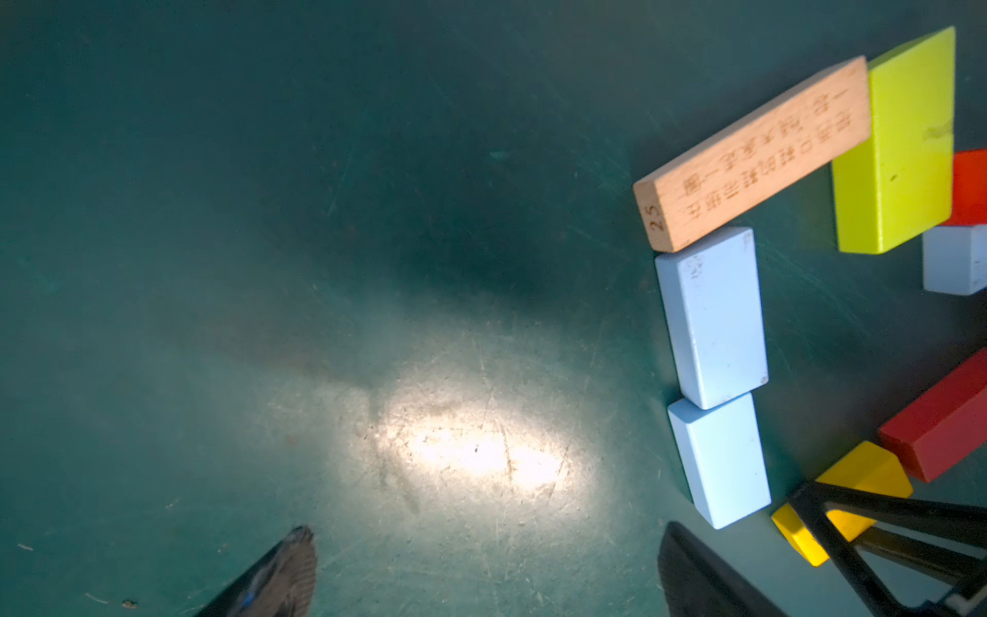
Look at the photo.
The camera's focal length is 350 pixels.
- Is the light blue blocks near [712, 315] left or right of the gripper, and by how much? I need it in cm. Roughly is fine. Reply in plain English.
- 8 cm to the right to line up with the light blue blocks near [712, 315].
- In the eye-in-hand camera, how far vertically is the light blue blocks near [712, 315] from the gripper's approach line? I need it in cm. Roughly is fine. Tell me briefly.
- About 3 cm up.
- How much further along its pointing direction must the tool tip go to reach the level of the light blue blocks near [712, 315]? I need it in cm. Roughly is fine. Tell me briefly.
- Still 5 cm.
